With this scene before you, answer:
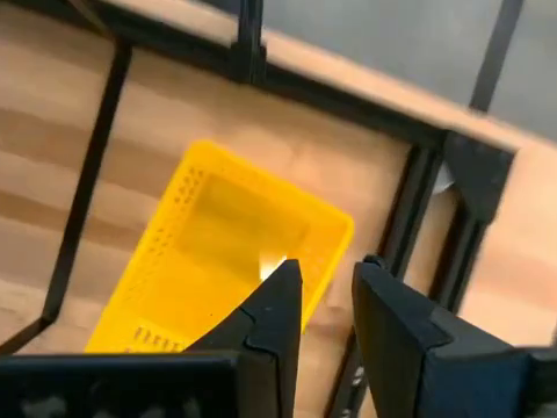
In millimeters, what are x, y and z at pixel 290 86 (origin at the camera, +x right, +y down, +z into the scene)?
(9, -87, 266)

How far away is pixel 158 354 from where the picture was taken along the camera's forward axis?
0.037 m

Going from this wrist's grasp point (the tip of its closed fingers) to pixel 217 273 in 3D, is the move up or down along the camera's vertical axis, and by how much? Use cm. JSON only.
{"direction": "down", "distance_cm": 3.0}

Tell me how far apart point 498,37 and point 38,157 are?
116.6 cm

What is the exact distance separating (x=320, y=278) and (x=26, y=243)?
0.681ft

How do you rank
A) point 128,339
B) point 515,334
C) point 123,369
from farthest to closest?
1. point 515,334
2. point 128,339
3. point 123,369

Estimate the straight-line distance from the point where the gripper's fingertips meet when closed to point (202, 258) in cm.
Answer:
18.9

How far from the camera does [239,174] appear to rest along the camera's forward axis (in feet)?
0.859

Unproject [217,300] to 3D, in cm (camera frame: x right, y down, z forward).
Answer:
(-4.6, 6.9, 28.7)

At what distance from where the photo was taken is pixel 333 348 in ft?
0.989

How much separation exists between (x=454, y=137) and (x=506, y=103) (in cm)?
94.0

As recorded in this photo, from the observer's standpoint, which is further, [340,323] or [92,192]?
[340,323]

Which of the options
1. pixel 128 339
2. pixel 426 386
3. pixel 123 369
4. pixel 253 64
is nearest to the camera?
pixel 123 369

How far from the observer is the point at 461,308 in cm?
29.6

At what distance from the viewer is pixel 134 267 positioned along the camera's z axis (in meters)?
0.225

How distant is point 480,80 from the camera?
1010mm

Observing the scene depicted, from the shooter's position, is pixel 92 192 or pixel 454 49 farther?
pixel 454 49

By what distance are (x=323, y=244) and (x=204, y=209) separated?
9.0 cm

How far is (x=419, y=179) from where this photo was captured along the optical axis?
282 mm

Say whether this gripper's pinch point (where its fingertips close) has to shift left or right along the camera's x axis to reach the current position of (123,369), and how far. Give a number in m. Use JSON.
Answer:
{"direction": "left", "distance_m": 0.029}

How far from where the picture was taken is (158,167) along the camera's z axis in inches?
10.79

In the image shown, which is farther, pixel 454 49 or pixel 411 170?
pixel 454 49

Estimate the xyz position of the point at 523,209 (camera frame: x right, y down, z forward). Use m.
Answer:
(0.211, 0.000, 0.312)

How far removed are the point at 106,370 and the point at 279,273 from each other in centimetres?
6.1

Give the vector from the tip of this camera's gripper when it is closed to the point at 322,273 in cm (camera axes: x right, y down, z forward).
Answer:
(1.4, 2.3, 13.8)

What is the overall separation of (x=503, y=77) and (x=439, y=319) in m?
1.193

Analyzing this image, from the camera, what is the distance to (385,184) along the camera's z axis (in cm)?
29.6
